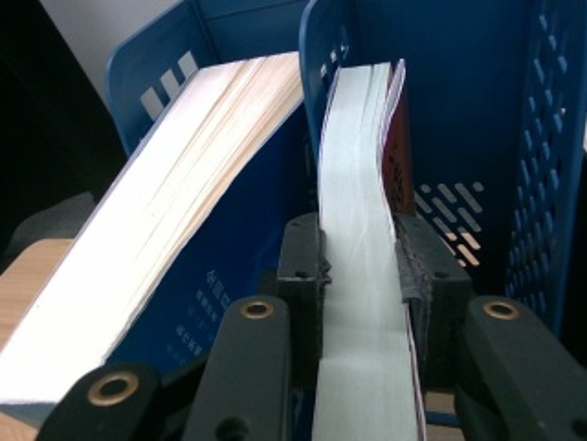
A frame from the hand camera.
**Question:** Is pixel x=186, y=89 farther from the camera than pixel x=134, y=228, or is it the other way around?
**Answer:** pixel x=186, y=89

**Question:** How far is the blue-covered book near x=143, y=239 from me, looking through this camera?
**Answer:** 11.7 centimeters

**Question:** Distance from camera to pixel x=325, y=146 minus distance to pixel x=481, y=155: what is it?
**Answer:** -10.3 centimeters

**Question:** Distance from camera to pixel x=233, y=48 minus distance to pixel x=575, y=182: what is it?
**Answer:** 10.5 centimeters

